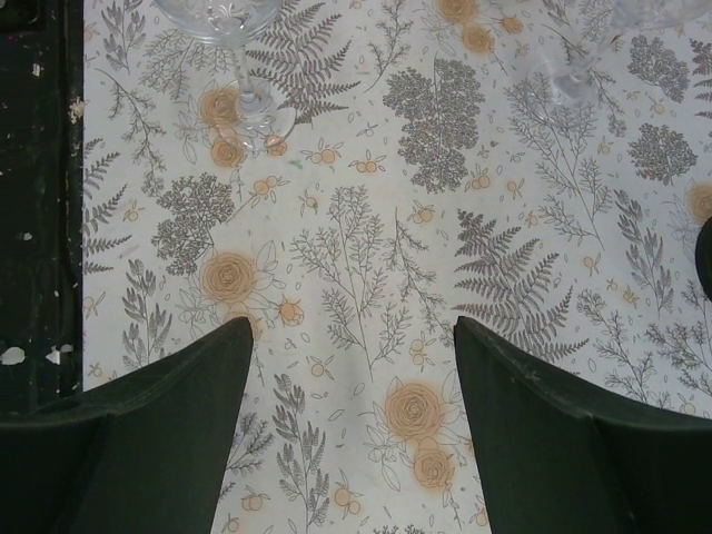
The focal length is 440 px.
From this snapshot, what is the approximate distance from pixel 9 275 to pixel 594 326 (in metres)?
0.46

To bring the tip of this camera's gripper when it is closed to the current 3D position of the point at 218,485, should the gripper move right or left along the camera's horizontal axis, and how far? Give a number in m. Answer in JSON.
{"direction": "left", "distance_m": 0.036}

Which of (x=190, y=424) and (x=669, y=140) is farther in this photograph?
(x=669, y=140)

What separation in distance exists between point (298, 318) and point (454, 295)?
12.3 cm

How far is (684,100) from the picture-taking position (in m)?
0.40

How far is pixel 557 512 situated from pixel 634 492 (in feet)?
0.07

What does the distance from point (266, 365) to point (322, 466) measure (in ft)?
0.27

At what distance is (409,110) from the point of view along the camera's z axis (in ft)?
1.24

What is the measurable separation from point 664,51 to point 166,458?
52.8cm

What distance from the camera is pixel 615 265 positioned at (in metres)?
0.36

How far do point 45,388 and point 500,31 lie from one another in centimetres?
48.2

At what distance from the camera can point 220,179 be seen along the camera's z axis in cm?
35.3

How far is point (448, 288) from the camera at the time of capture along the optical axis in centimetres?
34.5

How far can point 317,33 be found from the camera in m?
0.39

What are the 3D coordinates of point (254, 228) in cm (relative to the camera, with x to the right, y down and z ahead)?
(-8.1, -3.4, 34.6)

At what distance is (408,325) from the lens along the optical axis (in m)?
0.34

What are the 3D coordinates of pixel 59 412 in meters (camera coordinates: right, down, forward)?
(-0.049, 0.023, 0.071)

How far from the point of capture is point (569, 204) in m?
0.37

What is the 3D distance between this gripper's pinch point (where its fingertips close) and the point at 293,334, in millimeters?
188

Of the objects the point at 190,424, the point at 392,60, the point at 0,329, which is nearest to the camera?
the point at 190,424

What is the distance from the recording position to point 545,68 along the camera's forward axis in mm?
394

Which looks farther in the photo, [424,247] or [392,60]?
[392,60]

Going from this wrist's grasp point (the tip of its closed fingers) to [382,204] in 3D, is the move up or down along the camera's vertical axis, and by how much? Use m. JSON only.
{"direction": "up", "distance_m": 0.074}

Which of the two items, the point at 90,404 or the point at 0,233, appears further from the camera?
the point at 0,233

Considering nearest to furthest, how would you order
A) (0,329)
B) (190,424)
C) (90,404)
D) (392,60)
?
(90,404) < (190,424) < (0,329) < (392,60)

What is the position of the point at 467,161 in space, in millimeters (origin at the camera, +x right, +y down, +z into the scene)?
(95, -94, 371)

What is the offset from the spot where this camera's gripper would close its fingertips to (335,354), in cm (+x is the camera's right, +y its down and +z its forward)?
(-1.4, 4.3, 17.9)
